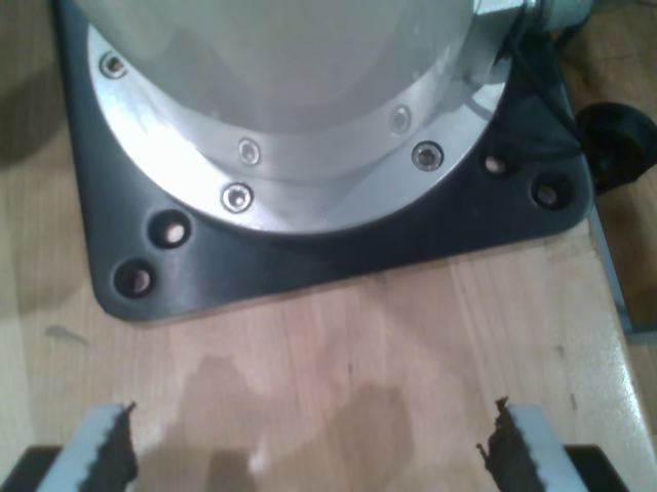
<question>Between the point at column 329, row 243 and the point at column 290, row 113, what's closest to the camera?</question>
<answer>point at column 290, row 113</answer>
<question>Between the point at column 392, row 48 and the point at column 82, row 231, what's closest to the camera?</question>
<answer>point at column 392, row 48</answer>
<question>What's the distance from my viewpoint to the point at column 256, row 427? (in cm) Just the number.</question>
<answer>17.7</answer>
<question>the depth at the point at column 15, row 411? (in cm) Just the number.</question>
<answer>18.0</answer>
<question>Work out how far the point at column 329, row 243 is from the point at column 15, row 411. (in cm) Just the number.</question>
<answer>10.1</answer>
